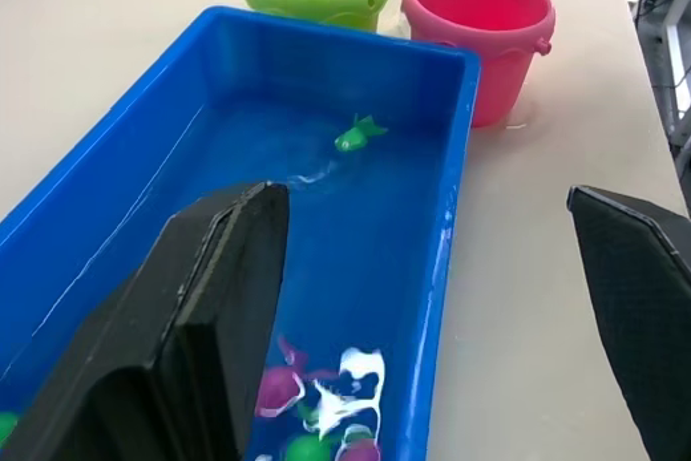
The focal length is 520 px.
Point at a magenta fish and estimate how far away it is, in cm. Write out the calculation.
Position in the image: (279, 391)
Edge pixels: (269, 416), (307, 358)
Size in the image = sqrt((307 - 269)^2 + (416 - 358)^2) = 69 px
True size ≈ 3.0 cm
Distance = focal length * true size / size in the image = 520 * 3.0 / 69 = 22.6 cm
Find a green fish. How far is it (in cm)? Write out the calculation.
Position in the image: (354, 140)
Edge pixels: (347, 152), (373, 121)
Size in the image = sqrt((373 - 347)^2 + (152 - 121)^2) = 40 px
True size ≈ 3.0 cm
Distance = focal length * true size / size in the image = 520 * 3.0 / 40 = 39.0 cm
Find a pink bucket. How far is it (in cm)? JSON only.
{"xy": [489, 12], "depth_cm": 42.5}
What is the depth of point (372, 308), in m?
0.27
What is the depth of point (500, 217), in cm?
34.4
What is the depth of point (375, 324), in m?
0.27
